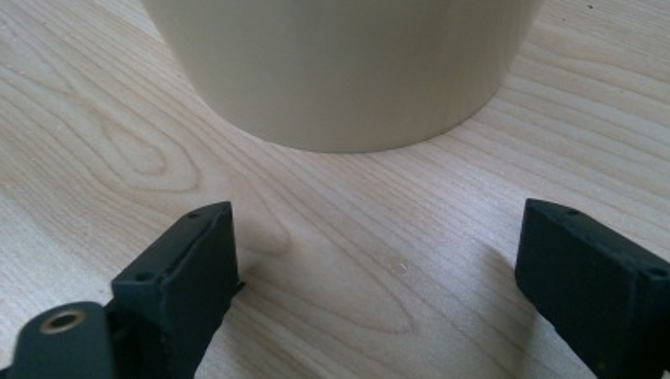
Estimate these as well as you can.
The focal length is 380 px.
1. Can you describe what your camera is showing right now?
Two dark gripper fingers reach over a light wood-grain surface, with the lower part of a rounded beige object standing beyond them.
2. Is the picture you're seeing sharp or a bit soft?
It's a bit soft and grainy, though the wood grain can still be made out.
3. Depth to point (33,235), please. Measure in m.
0.111
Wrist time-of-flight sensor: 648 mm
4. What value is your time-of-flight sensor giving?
648 mm
5. Is the separation between the pot seen at (341,66) and the camera under 0.07 m?
no
6. Find the distance between point (414,255) and the camera. Measure in m.
0.104
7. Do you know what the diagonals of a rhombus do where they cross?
They cross at right angles and cut each other in half.
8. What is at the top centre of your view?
A smooth, rounded beige object, possibly a pot or bowl
9. Give the range difference of point (517,62) relative to point (179,250). Measure in m.
0.079
